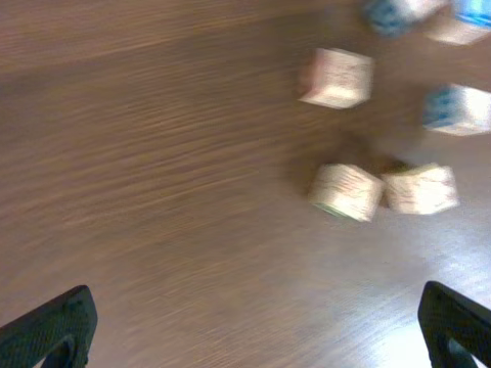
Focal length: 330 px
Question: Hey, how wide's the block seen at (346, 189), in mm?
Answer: ~35 mm

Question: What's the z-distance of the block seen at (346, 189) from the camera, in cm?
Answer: ~22.4 cm

